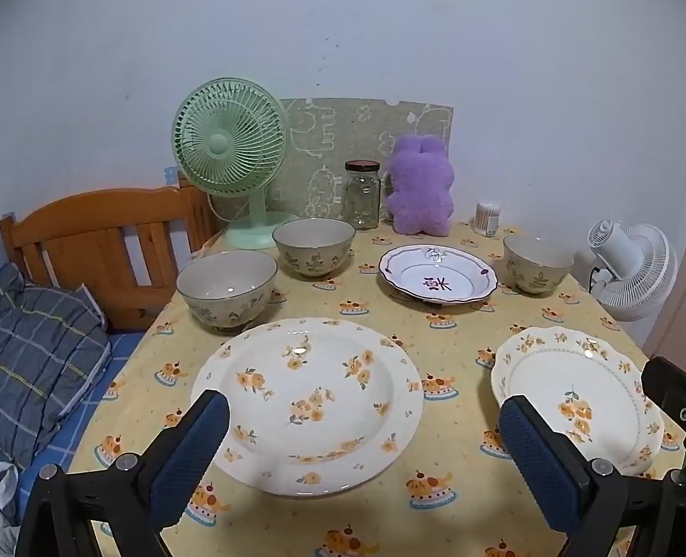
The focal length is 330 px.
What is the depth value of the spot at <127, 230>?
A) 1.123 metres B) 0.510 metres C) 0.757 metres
C
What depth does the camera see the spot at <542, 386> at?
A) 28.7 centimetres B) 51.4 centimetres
A
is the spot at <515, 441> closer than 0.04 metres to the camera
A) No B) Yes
A
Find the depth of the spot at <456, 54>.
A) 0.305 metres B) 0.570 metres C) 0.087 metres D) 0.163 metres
B
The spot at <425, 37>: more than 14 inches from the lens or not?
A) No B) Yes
B
